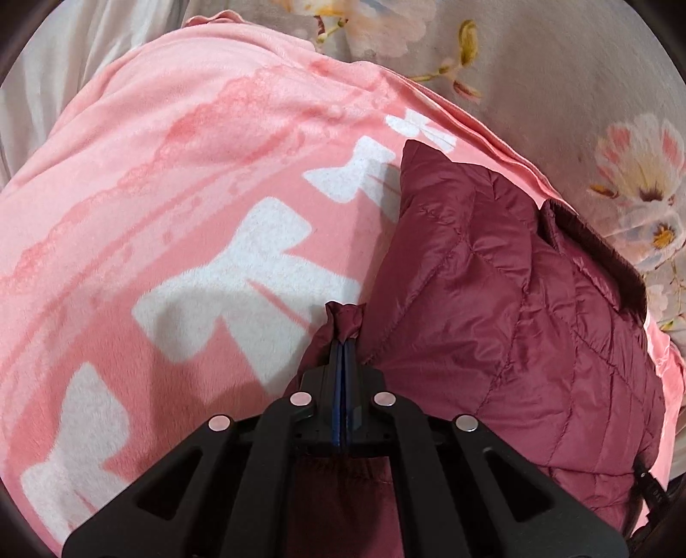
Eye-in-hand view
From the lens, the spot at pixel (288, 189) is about 18.1 centimeters away.
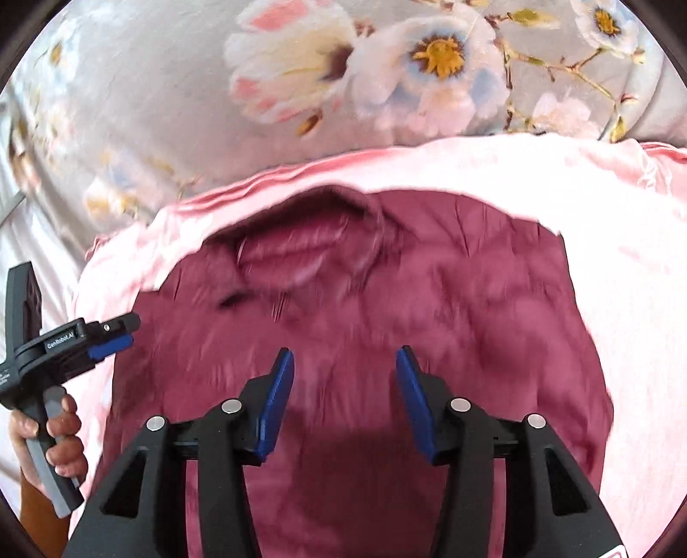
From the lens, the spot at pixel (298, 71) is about 24.1 centimeters away.
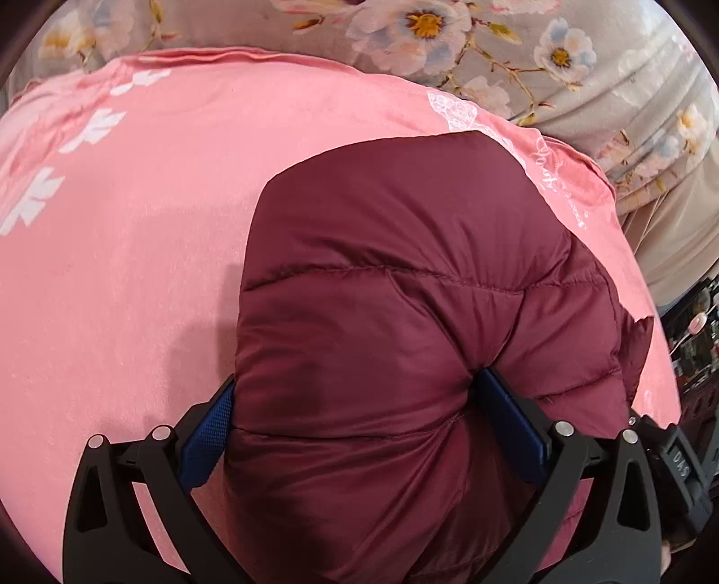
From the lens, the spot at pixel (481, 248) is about 9.7 centimeters away.
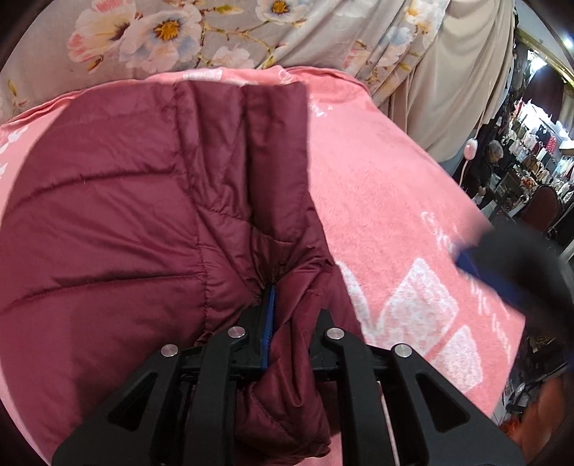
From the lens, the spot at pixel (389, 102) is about 69.7 centimeters away.
